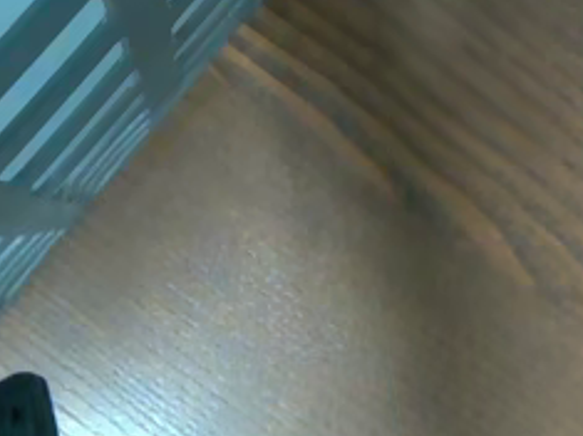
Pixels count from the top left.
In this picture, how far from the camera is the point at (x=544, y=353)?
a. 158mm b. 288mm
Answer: b
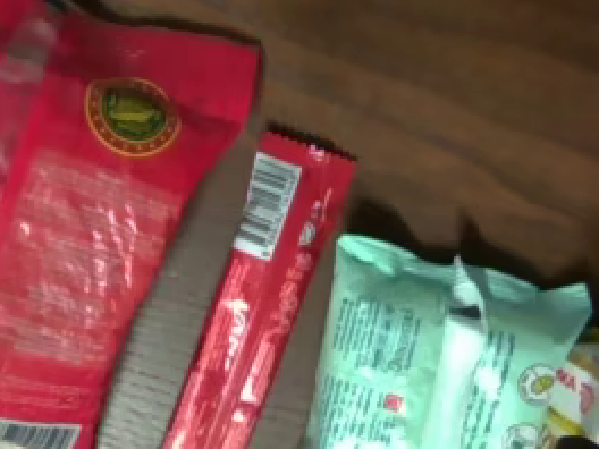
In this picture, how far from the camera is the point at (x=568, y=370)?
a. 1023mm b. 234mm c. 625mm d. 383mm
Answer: b
